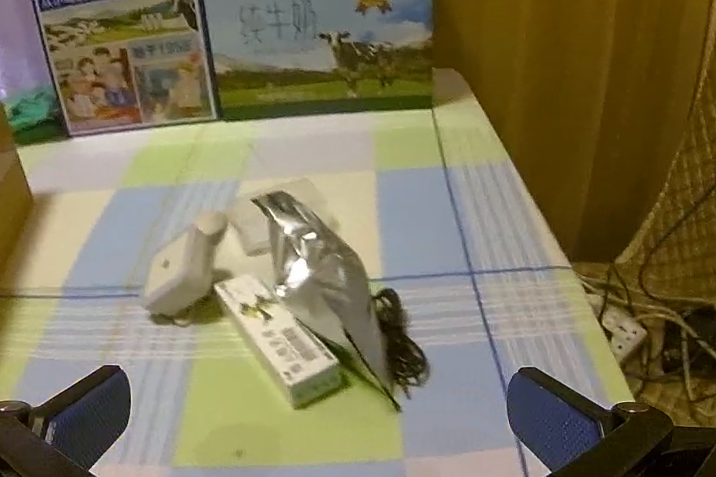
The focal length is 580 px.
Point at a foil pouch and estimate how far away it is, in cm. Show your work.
Position in the image: (322, 282)
Edges: (300, 321), (360, 261)
Size in the image = sqrt((360 - 300)^2 + (321 - 261)^2) = 85 px
Real size ≈ 6.0 cm
Distance from the camera = focal length * real size / size in the image = 580 * 6.0 / 85 = 40.9 cm
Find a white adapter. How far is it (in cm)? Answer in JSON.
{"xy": [627, 334], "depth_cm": 75.7}
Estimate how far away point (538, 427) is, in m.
0.110
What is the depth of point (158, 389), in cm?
39.6
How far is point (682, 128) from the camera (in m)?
0.892
